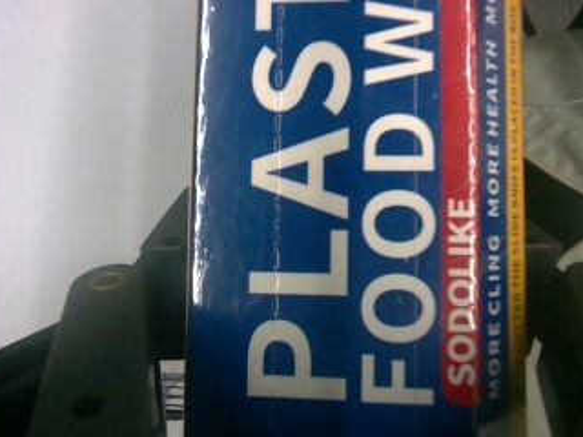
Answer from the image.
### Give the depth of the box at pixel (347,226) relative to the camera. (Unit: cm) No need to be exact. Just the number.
7

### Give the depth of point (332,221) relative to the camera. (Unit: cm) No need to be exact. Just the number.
7

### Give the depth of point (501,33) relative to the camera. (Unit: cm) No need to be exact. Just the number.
7

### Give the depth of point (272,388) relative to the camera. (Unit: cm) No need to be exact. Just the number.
7

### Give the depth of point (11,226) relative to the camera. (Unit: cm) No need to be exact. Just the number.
25

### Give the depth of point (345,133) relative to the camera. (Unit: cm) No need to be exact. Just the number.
7

